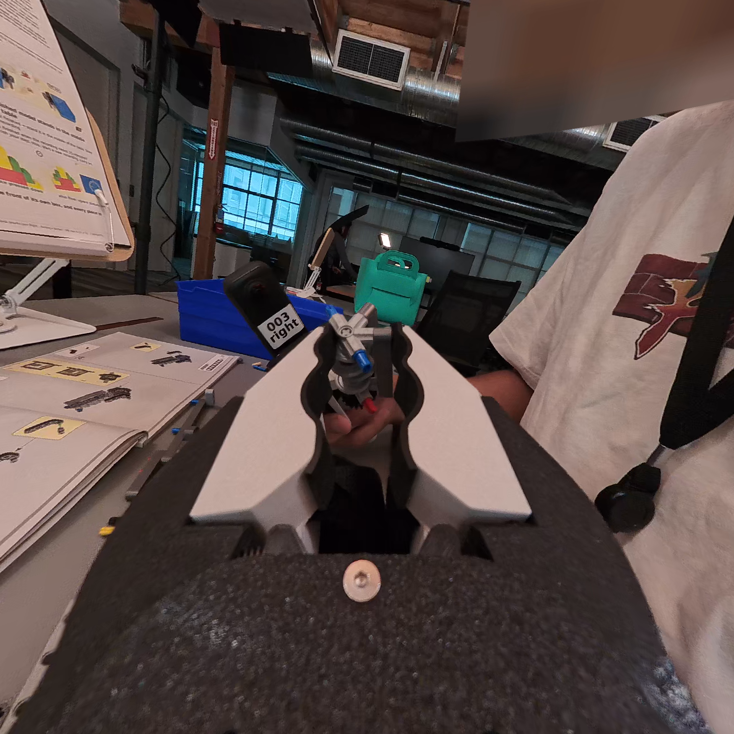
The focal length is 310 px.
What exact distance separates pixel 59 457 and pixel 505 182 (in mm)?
5838

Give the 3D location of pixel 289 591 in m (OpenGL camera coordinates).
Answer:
(-0.012, -0.035, -0.048)

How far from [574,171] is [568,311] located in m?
5.524

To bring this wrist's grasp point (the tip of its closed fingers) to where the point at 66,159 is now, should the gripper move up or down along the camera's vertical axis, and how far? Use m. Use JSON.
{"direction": "up", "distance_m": 0.268}

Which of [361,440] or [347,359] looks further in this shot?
[361,440]

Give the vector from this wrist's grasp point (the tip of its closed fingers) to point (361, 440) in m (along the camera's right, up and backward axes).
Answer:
(-0.006, -0.085, -0.139)

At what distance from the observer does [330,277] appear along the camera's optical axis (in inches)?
148.46

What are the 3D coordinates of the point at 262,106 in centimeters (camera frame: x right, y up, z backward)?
(-165.6, 413.6, -489.6)

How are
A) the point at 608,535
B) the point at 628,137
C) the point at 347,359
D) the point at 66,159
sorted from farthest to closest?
1. the point at 628,137
2. the point at 66,159
3. the point at 347,359
4. the point at 608,535

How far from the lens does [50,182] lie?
0.397 metres

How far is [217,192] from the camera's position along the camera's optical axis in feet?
13.205

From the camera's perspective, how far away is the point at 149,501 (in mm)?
65

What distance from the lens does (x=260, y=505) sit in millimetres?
64

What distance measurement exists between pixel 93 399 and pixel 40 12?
548 mm

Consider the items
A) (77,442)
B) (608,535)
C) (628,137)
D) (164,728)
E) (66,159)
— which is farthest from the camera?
(628,137)

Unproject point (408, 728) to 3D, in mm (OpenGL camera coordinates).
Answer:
(5, -43, -37)

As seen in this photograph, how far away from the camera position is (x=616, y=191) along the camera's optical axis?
303mm

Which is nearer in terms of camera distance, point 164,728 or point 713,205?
point 164,728

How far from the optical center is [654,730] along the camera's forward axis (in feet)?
0.121

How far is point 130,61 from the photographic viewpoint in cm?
382.1

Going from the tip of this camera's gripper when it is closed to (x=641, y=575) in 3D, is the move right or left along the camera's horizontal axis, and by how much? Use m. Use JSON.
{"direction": "right", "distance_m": 0.190}

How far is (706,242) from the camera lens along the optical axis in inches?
8.73

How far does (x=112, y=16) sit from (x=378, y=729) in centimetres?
604.1

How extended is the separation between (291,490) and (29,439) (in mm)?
293

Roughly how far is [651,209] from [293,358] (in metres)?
0.340

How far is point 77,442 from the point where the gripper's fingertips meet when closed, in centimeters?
25.2

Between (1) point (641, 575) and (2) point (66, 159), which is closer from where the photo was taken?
(1) point (641, 575)
